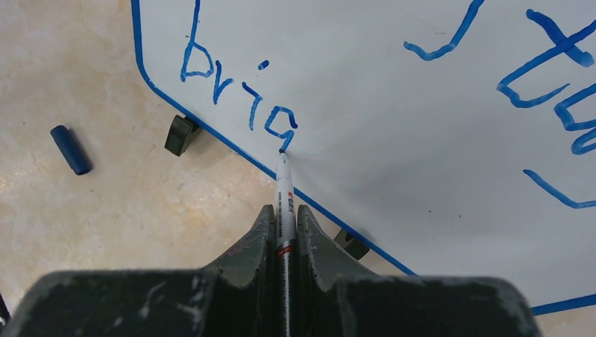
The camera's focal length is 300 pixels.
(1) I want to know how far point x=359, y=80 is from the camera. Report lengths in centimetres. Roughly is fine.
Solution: about 14 centimetres
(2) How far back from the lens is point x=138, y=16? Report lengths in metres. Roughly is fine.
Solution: about 0.18 metres
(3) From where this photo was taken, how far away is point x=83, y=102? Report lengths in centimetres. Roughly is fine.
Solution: about 25 centimetres
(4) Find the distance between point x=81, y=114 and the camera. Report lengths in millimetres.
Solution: about 251 millimetres
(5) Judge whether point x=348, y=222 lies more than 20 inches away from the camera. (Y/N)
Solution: N
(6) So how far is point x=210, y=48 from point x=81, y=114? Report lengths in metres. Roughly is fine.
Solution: about 0.15 metres
